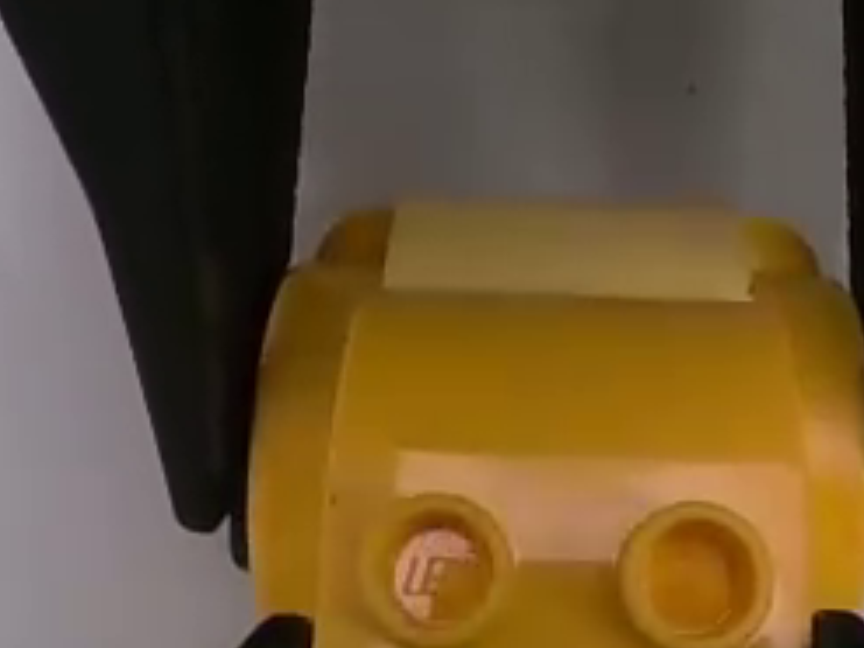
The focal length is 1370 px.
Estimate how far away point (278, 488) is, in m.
0.104
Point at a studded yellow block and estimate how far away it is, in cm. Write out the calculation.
Location: (564, 460)
Edges: (313, 618), (809, 618)
Size in pixels = 809 - 313 = 496 px
Actual size ≈ 3.3 cm
Distance = focal length · actual size / size in pixels = 1370 · 3.3 / 496 = 9.1 cm
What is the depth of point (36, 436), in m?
0.147
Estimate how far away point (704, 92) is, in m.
0.162
